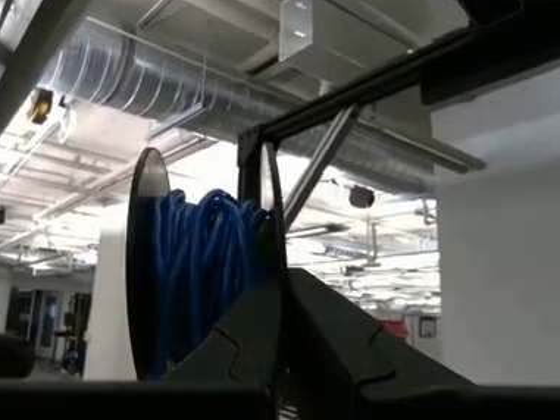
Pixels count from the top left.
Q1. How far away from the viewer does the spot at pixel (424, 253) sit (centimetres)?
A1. Approximately 445.1 centimetres.

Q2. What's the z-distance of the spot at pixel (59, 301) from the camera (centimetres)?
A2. The spot at pixel (59, 301) sits about 535.2 centimetres away.

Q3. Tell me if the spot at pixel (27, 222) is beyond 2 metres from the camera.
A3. yes

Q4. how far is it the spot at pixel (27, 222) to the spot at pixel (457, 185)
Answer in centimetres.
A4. Around 479.1 centimetres, point to point.

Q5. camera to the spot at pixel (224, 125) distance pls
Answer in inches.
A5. It's roughly 124.8 inches from the lens.

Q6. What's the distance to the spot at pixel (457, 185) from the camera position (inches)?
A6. About 151.7 inches from the camera.

